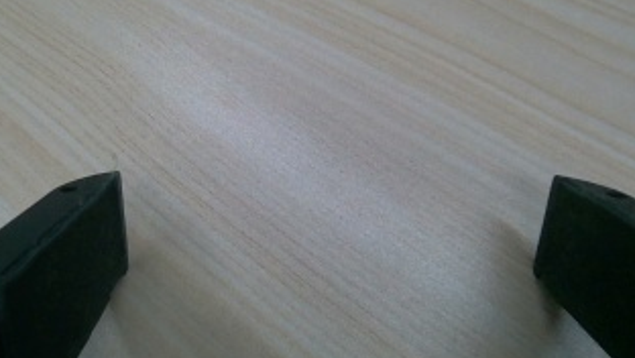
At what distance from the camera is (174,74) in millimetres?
119

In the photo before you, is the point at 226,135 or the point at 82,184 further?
the point at 226,135

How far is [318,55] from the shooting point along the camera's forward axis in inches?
4.89

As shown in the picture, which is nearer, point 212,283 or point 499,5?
point 212,283

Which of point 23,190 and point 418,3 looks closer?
point 23,190

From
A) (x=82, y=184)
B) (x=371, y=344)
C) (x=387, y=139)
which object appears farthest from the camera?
(x=387, y=139)

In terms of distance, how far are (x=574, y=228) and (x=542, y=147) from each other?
4.1 cm

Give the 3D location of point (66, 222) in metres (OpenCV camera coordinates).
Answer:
(-0.036, 0.006, 0.061)

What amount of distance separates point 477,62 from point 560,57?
24 millimetres

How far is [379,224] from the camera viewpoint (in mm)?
105

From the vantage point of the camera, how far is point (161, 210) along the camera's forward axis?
103 millimetres

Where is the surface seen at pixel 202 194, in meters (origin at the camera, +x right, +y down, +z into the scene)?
(-0.028, 0.004, 0.105)

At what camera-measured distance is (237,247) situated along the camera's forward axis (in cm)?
10.0

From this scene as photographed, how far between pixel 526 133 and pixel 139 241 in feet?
0.33

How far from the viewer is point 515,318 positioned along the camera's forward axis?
0.322 ft

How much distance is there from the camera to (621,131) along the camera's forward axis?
0.12 meters

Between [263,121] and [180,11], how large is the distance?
47 millimetres

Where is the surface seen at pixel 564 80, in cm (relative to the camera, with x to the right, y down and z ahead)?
(6.8, -2.7, 12.5)

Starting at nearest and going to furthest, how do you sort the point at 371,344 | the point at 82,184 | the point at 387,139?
the point at 82,184
the point at 371,344
the point at 387,139

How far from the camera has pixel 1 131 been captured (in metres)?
0.11

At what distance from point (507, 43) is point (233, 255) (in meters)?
0.10

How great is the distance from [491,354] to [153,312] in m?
0.07

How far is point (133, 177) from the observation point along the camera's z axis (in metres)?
0.11
